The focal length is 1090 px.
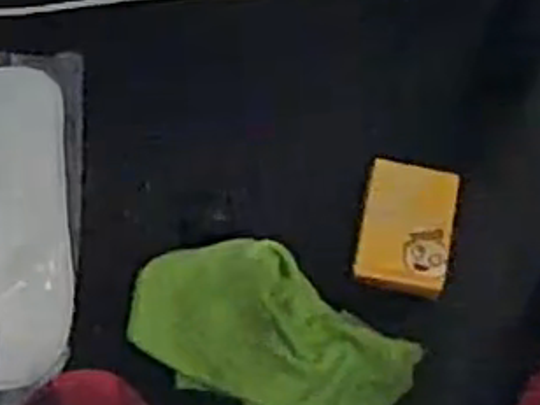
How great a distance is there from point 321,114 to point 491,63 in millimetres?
168

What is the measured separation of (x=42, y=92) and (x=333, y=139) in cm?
26.1

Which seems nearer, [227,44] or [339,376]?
[339,376]

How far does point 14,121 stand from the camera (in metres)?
0.864

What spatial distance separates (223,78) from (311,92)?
86 millimetres

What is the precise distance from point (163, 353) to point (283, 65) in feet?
1.043

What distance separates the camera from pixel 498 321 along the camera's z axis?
802 mm

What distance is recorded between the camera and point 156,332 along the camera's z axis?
2.609 feet

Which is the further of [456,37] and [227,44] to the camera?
[227,44]

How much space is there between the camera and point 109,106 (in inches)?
40.05

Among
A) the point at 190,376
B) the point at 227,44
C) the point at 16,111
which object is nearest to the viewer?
the point at 190,376

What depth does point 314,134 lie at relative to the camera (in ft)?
3.210

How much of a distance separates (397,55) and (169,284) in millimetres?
291

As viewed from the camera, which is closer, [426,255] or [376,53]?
[426,255]

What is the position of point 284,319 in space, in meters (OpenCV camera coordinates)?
(0.011, 0.086, 0.803)

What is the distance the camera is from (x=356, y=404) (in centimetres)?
79.6

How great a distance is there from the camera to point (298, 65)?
0.982m

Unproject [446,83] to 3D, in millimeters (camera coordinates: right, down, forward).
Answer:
(143, -97, 903)

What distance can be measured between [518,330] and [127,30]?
45.7 cm

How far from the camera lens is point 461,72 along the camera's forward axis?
2.924ft

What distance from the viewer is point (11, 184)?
843 mm

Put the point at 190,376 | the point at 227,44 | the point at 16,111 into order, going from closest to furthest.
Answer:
the point at 190,376, the point at 16,111, the point at 227,44

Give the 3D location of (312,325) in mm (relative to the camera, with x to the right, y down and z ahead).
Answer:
(31, 90, 808)
